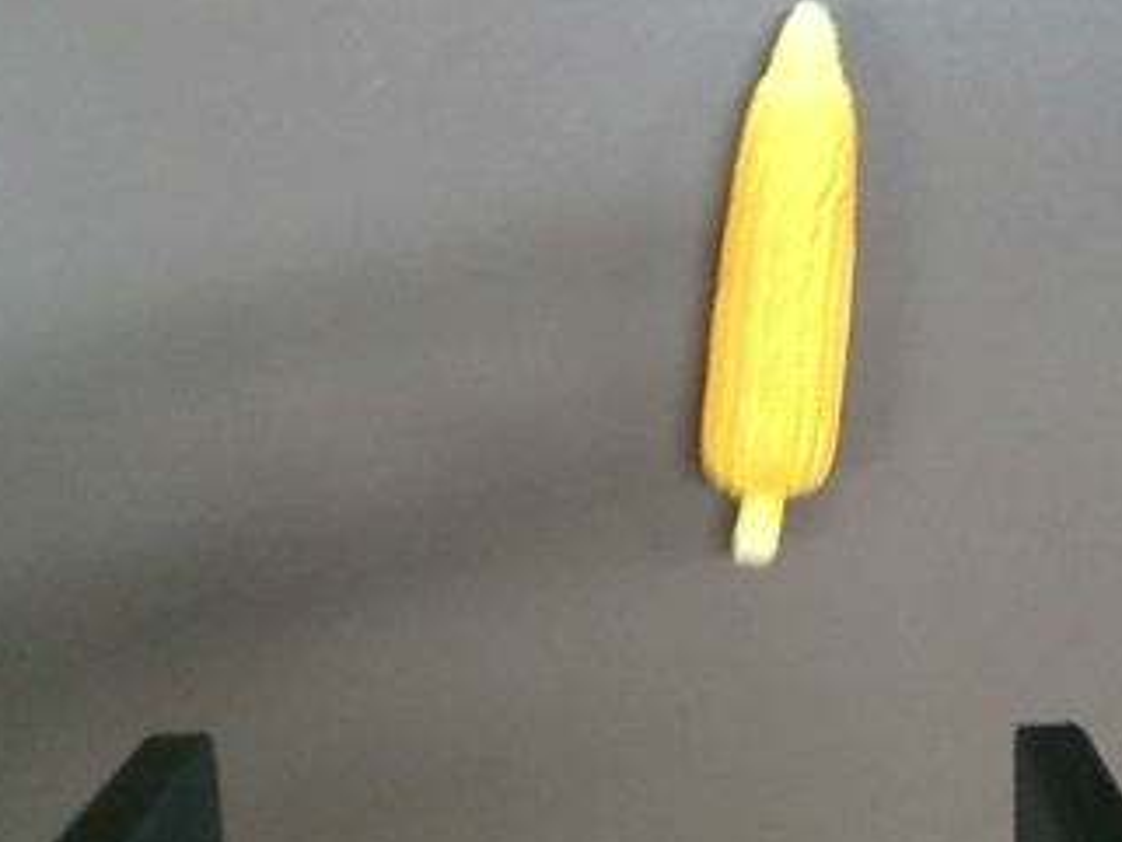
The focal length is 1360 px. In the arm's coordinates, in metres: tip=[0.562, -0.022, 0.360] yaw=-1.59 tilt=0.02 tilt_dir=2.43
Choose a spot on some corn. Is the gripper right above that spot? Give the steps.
Corn: pixel (791, 214)
Where the gripper would land: (687, 282)
Offset right in the picture ≈ 0.038 m
Offset up in the picture ≈ 0.030 m
Picture right, in the arm's axes = (cos(yaw), sin(yaw)) = (cos(-1.59), sin(-1.59)) = (-0.019, -1.000)
Picture up, in the arm's axes = (-sin(yaw), cos(yaw)) = (1.000, -0.019)
Move = offset right × picture right + offset up × picture up = 0.038 × (-0.019, -1.000) + 0.030 × (1.000, -0.019) = (0.029, -0.039) m
New position = tip + move = (0.562, -0.022) + (0.029, -0.039) = (0.591, -0.061) m
Length of the move = √(0.029² + (-0.039)²) = 0.049 m
Lined up (within 0.02 m)? 0.049 ≥ 0.02, so no
